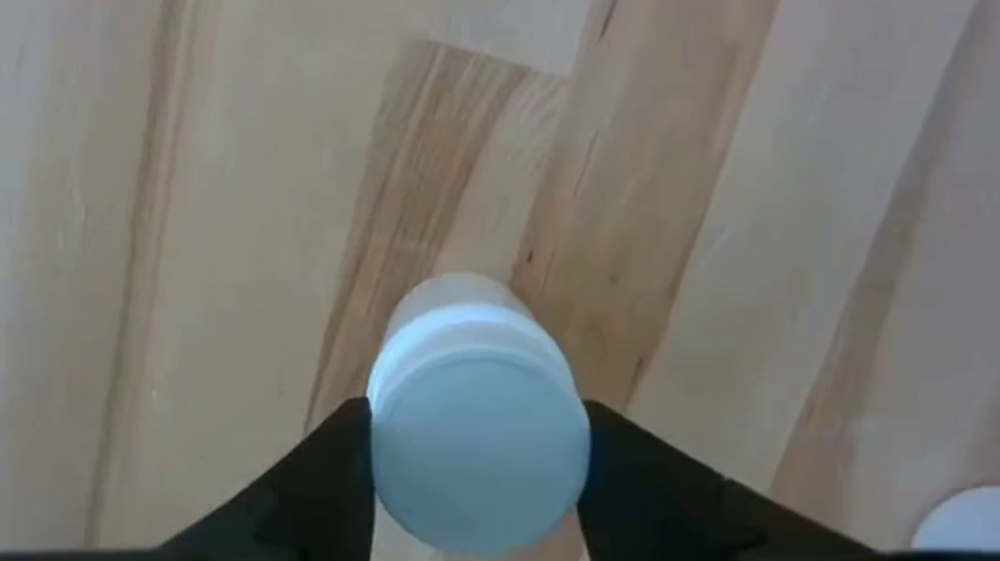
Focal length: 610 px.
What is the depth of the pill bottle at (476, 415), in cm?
9.5
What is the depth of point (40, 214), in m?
0.161
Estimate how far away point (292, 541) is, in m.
0.060
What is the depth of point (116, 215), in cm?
16.1
